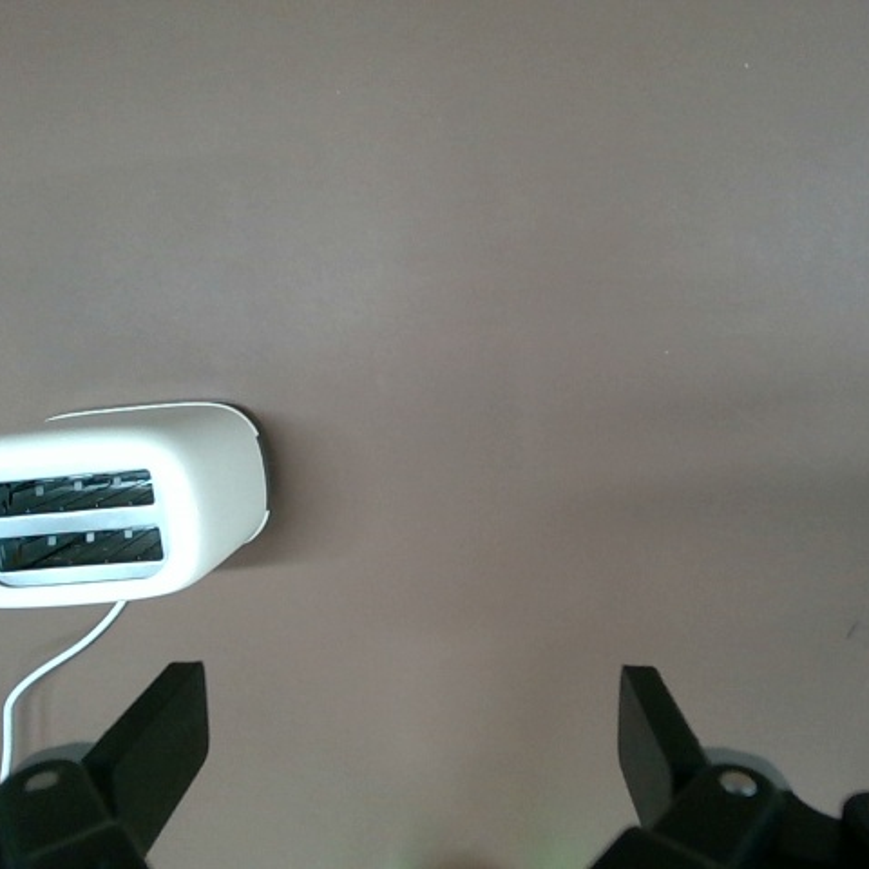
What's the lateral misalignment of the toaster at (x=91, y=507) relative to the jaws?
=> Left: 26.4 cm.
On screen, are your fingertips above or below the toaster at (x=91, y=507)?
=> Below.
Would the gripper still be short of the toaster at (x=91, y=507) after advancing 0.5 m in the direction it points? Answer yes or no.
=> No.
